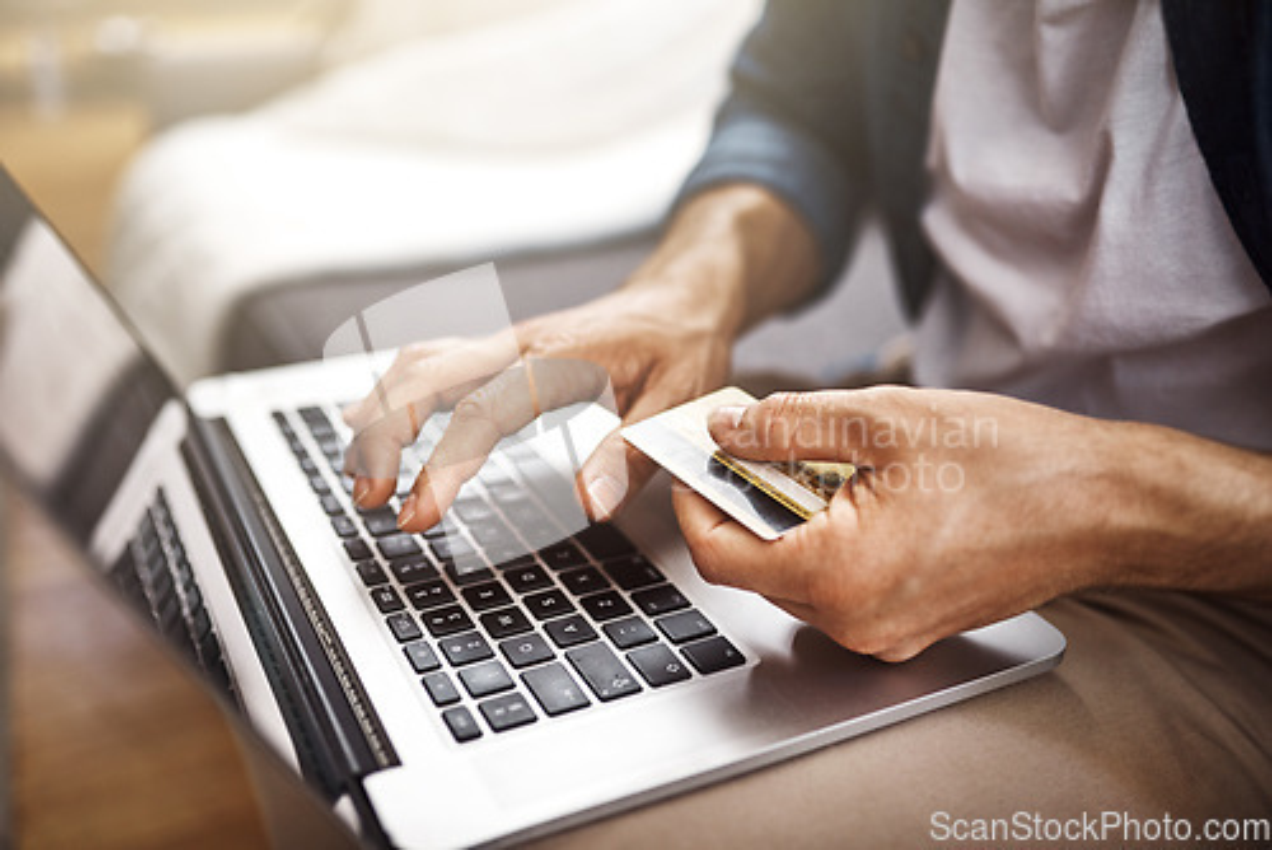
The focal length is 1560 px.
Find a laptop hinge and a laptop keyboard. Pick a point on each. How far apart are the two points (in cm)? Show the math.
Laptop hinge: pixel (288, 622), depth ≈ 57.6 cm
Laptop keyboard: pixel (510, 591), depth ≈ 58.5 cm
Gap across the image ≈ 8.2 cm
Depth gap = 58.5 - 57.6 = 0.9 cm
Straight-line distance = √(gap across the image² + depth gap²) = √(8.2² + 0.9²) = 8.2 cm
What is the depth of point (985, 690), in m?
0.550
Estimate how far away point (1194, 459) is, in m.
0.556
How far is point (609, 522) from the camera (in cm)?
61.6
